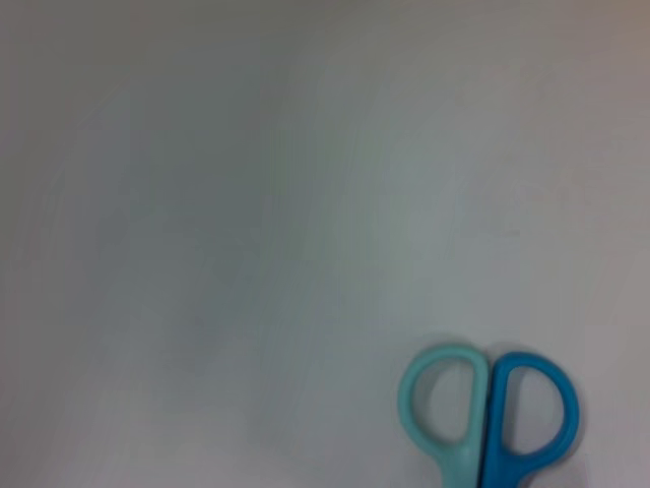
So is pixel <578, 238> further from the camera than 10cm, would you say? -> Yes.
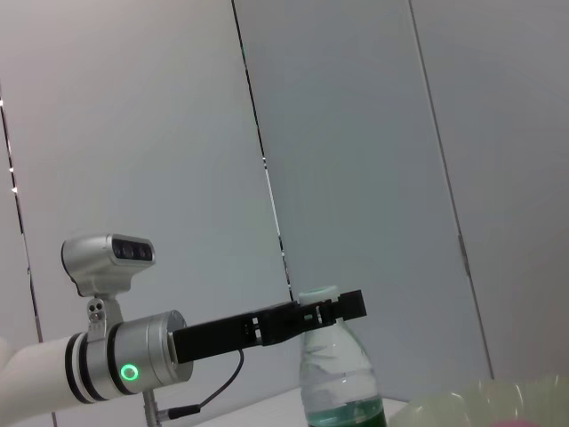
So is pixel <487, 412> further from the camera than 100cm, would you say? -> No.
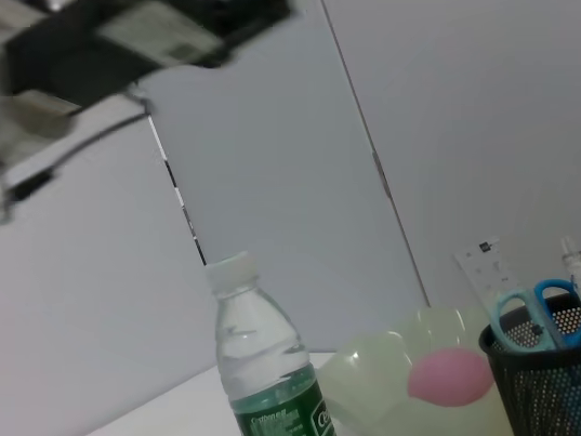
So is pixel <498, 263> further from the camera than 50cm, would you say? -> No.
